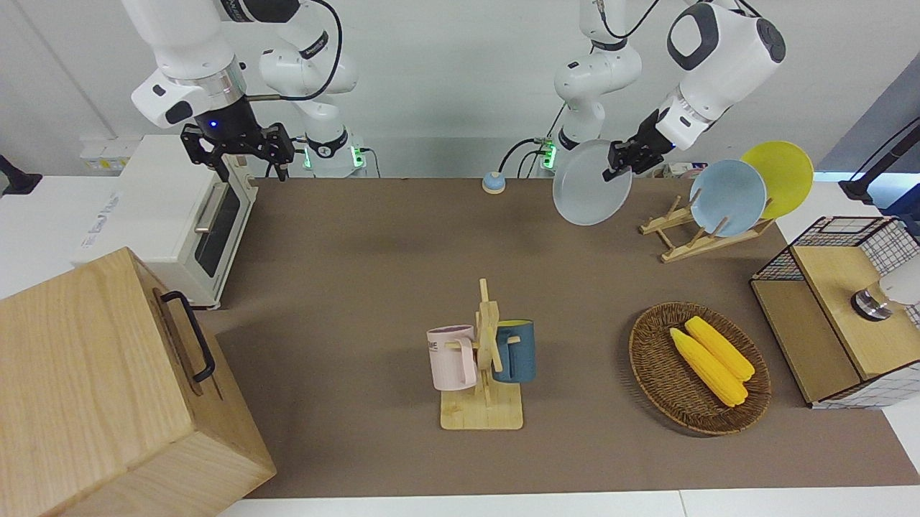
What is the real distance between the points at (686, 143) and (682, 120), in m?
0.04
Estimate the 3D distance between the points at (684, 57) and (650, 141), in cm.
14.3
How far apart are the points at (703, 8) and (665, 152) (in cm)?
22.9
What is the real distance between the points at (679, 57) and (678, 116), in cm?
9.7
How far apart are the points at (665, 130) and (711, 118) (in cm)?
8.3
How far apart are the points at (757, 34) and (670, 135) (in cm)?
17.1
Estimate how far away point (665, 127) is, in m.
0.72
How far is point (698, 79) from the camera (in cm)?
70.2
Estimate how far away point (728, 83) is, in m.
0.67
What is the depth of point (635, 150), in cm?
82.9
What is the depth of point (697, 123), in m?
0.73
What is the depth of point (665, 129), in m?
0.72
